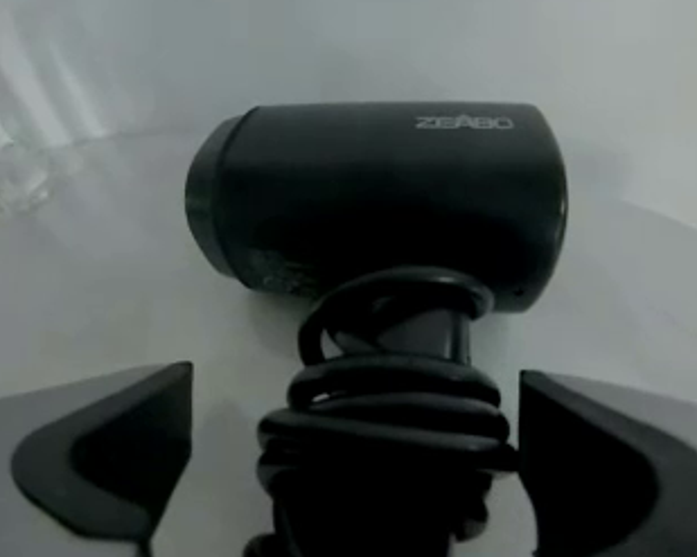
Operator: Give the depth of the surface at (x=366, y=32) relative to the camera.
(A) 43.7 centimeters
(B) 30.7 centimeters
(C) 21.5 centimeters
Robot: C
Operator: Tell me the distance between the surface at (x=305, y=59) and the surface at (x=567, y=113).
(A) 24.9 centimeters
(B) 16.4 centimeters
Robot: A
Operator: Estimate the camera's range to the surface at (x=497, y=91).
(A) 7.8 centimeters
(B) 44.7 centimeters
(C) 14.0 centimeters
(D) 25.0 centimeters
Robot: D
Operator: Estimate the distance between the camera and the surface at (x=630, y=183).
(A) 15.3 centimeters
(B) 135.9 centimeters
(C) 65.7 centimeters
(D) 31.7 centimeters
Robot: D
